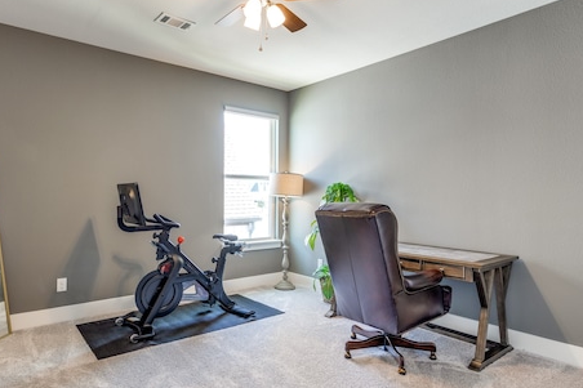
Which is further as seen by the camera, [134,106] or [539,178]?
[134,106]

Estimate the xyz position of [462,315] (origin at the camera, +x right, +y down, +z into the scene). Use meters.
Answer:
(1.48, 1.06, 3.37)

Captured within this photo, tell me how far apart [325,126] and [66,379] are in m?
3.57

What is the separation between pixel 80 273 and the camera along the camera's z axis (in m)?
3.49

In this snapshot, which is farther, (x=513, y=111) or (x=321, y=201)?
(x=321, y=201)

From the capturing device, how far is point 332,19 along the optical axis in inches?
122

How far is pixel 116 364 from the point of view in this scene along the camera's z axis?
2562mm

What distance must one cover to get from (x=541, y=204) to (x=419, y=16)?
171 centimetres

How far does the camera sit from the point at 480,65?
3291mm

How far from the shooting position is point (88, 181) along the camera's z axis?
355 centimetres

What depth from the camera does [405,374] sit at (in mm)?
2522

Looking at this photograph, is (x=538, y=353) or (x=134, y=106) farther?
(x=134, y=106)

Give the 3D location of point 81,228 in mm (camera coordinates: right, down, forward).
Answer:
(-1990, 332, 3512)

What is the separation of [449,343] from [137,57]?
3944 mm

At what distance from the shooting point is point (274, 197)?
5.13m

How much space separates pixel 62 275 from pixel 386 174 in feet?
10.8

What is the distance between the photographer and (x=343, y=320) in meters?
3.60

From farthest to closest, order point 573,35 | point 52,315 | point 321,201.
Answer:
point 321,201
point 52,315
point 573,35

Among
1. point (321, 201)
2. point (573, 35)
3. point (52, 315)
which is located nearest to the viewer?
point (573, 35)

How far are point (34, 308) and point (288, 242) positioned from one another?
290cm

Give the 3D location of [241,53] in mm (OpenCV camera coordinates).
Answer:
(-507, -1415, 3833)

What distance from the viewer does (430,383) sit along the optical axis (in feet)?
7.95

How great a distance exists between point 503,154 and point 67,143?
380 centimetres
